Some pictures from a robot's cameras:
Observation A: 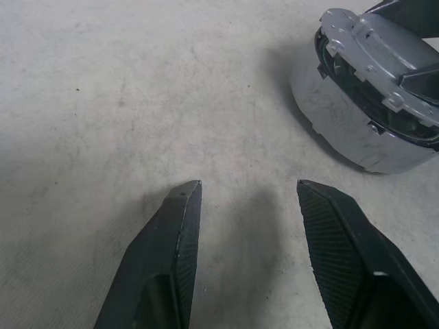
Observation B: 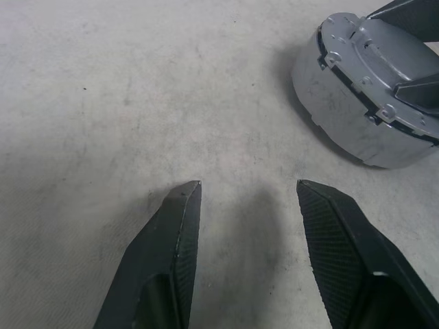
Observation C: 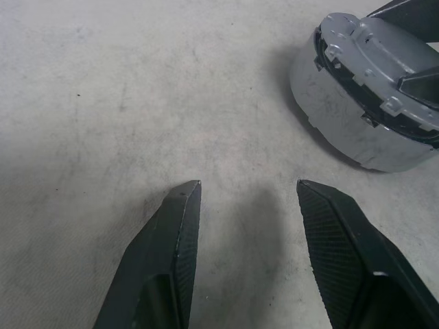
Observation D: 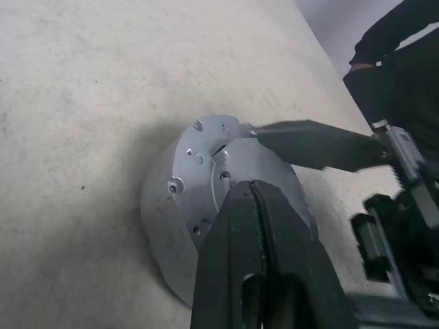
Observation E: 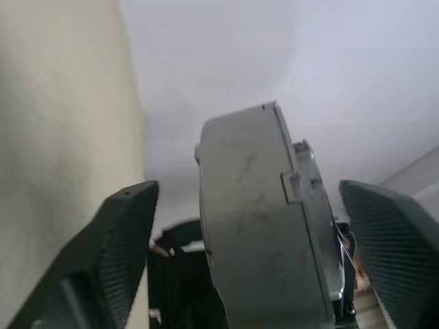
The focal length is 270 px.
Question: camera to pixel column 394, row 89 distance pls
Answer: Roughly 85cm from the viewpoint.

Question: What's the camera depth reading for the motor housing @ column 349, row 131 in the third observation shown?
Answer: It's about 12cm away.

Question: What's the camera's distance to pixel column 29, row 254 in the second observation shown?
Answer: Maybe 8cm.

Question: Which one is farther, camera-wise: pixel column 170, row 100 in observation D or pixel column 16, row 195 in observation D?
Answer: That's pixel column 170, row 100 in observation D.

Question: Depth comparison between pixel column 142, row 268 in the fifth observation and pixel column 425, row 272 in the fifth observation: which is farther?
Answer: Pixel column 142, row 268 in the fifth observation is further away.

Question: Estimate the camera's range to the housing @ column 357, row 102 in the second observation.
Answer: 12cm from the camera.

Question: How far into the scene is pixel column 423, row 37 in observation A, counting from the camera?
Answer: Approximately 15cm.

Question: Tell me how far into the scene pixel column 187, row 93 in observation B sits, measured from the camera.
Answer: Its depth is about 13cm.

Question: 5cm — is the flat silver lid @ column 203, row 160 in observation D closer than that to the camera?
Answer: No

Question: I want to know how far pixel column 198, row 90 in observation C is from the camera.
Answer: Its depth is about 13cm.

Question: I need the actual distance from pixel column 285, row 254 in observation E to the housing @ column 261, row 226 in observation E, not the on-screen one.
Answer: They're about 1cm apart.

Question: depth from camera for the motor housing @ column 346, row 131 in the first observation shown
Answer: It's 13cm away.

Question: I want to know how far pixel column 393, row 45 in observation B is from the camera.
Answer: It's about 13cm away.

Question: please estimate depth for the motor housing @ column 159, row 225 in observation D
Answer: Roughly 10cm.

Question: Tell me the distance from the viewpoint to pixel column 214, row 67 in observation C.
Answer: Its depth is about 15cm.

